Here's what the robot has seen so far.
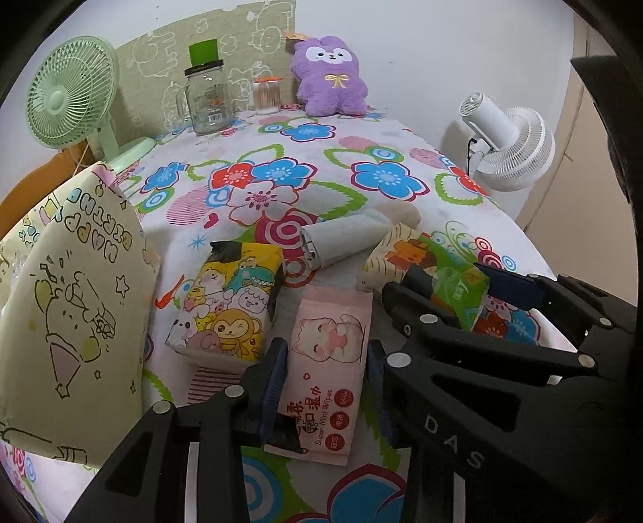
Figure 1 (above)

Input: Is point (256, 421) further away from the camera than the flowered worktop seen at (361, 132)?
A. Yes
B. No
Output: B
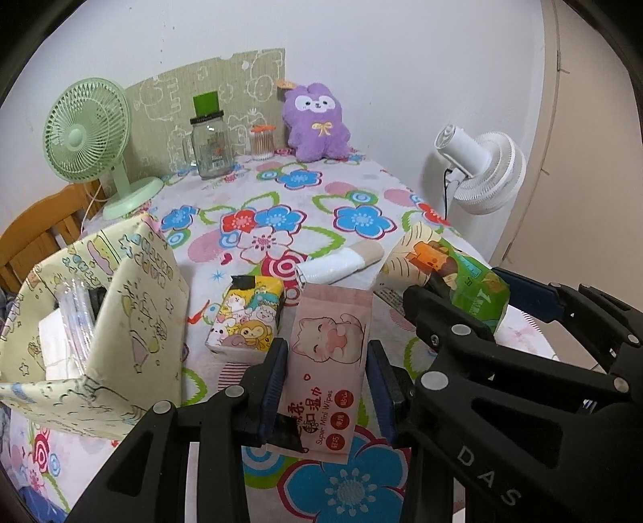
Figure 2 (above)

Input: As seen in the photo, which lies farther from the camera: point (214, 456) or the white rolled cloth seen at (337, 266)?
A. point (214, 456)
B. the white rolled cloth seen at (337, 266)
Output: B
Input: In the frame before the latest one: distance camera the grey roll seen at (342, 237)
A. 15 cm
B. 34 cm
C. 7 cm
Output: A
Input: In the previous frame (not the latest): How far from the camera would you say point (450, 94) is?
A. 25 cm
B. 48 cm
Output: B
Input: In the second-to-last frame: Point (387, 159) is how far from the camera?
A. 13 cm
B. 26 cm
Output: B
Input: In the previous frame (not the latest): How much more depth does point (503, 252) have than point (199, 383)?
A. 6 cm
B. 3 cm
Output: A
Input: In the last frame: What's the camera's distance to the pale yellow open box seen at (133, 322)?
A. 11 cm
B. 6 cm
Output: A
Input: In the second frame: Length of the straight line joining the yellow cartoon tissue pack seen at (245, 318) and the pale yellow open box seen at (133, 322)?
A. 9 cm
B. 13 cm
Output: A
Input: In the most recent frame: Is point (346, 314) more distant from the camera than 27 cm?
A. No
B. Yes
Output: A
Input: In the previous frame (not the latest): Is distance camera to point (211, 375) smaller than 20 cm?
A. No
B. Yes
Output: B
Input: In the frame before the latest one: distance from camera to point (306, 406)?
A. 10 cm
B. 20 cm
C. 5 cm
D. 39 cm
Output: A
